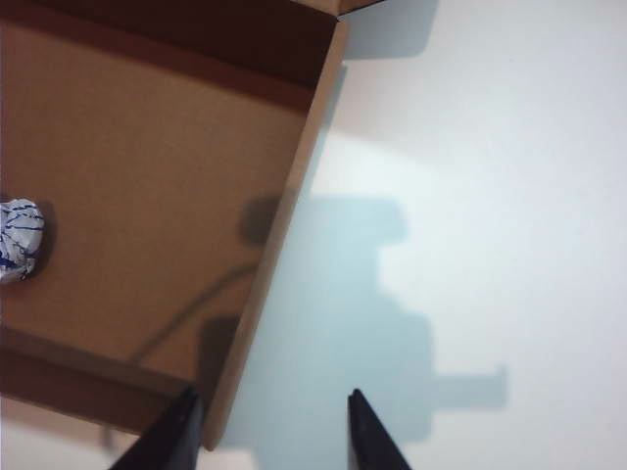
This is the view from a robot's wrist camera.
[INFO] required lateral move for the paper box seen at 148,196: Left.
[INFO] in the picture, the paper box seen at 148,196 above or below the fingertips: Above.
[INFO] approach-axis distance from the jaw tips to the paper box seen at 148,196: 0.15 m.
